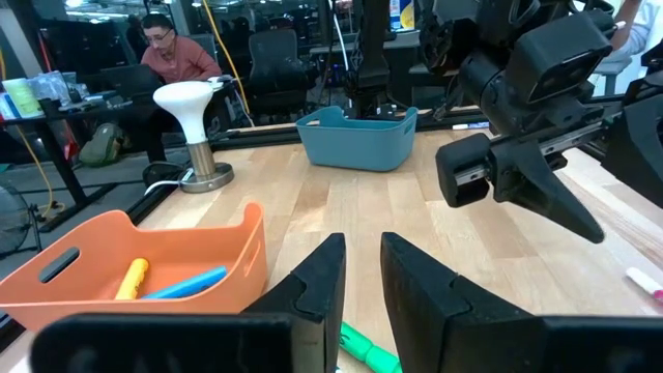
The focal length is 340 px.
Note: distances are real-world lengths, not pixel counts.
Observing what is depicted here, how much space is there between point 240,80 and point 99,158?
1.823 meters

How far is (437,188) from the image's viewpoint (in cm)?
50.8

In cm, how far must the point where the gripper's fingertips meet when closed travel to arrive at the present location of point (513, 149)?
19.6

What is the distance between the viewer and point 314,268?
0.253 feet

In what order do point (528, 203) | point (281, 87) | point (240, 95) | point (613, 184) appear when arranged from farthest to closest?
point (281, 87) → point (240, 95) → point (613, 184) → point (528, 203)

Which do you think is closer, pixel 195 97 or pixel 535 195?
pixel 535 195

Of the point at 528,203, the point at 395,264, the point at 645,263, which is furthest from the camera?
the point at 645,263

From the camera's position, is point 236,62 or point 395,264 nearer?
point 395,264

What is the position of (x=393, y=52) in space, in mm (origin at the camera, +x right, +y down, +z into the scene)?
(194, -451, 1098)

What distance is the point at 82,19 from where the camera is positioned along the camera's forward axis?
10.378 feet

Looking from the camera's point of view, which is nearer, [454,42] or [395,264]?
[395,264]

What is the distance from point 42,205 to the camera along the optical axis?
2978mm

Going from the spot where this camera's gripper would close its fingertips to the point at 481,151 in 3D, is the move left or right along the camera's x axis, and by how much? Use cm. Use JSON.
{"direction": "right", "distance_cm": 10.4}

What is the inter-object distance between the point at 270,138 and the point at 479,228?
0.538 metres

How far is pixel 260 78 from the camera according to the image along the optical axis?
10.367 ft

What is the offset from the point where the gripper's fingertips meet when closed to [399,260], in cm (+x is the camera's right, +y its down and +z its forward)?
(0.6, -0.1, -2.6)

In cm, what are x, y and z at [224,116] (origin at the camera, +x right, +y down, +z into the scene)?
(-85.6, -56.9, 260.4)

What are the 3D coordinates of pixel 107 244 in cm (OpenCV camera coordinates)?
(-25.5, 6.1, 37.3)

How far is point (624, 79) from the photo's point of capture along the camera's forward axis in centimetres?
143.4

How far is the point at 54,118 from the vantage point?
211.4 cm

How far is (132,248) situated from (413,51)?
1042 millimetres

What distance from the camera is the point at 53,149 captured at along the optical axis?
2730mm

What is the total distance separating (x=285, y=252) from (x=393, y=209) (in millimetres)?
161

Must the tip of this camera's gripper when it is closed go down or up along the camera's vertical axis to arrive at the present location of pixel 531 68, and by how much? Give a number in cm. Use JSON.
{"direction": "up", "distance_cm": 10.3}

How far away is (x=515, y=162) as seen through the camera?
25.2 cm

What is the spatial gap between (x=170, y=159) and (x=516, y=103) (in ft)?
11.262

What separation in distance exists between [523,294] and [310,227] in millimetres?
255
